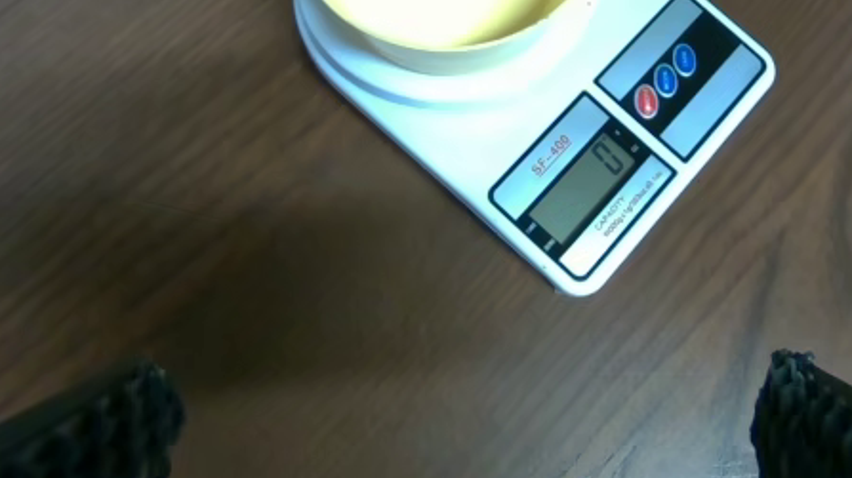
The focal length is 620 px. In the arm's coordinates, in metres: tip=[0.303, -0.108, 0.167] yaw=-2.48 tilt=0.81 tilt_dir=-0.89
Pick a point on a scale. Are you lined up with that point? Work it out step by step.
Scale: at (567, 138)
Going straight down, the gripper lands at: (476, 406)
Offset right in the picture ≈ 0.040 m
Offset up in the picture ≈ 0.111 m
Picture right, in the arm's axes = (cos(yaw), sin(yaw)) = (cos(-2.48), sin(-2.48)) = (-0.789, -0.614)
Picture up, in the arm's axes = (-sin(yaw), cos(yaw)) = (0.614, -0.789)
Move = offset right · picture right + offset up · picture up = 0.040 · (-0.789, -0.614) + 0.111 · (0.614, -0.789) = (0.037, -0.112) m
New position = tip + move = (0.303, -0.108) + (0.037, -0.112) = (0.340, -0.220) m
Length of the move = √(0.037² + (-0.112)²) = 0.118 m
Lined up (within 0.02 m)? 0.118 ≥ 0.02, so no
